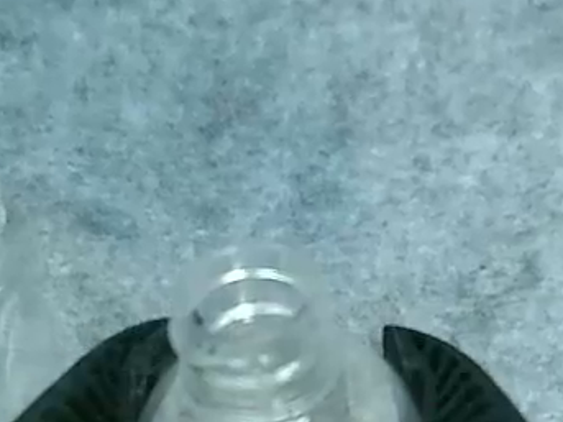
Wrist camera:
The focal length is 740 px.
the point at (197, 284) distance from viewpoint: 13.5 cm.
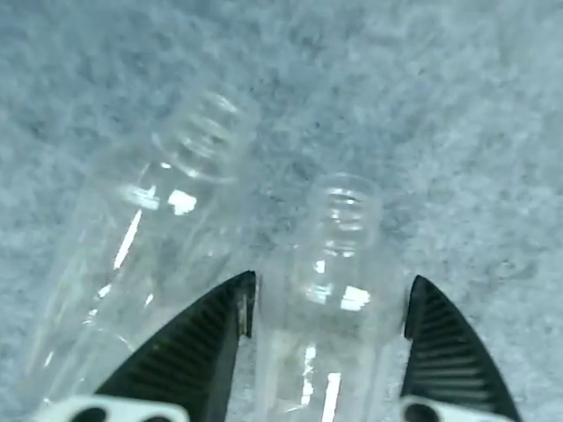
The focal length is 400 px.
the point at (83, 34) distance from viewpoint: 10.6 cm.
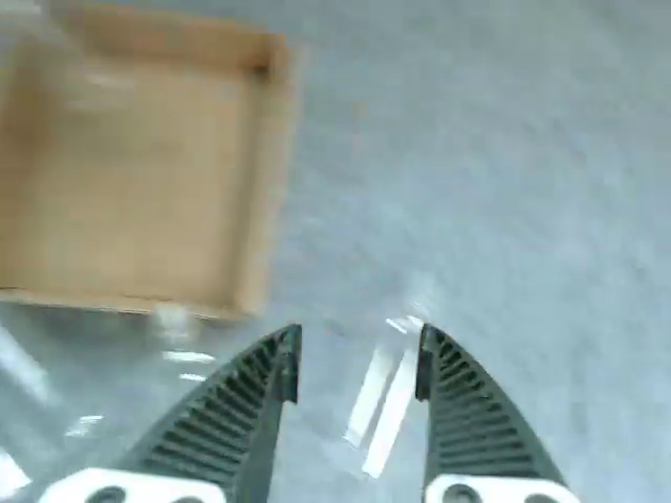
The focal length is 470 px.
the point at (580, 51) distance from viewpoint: 30.3 cm.
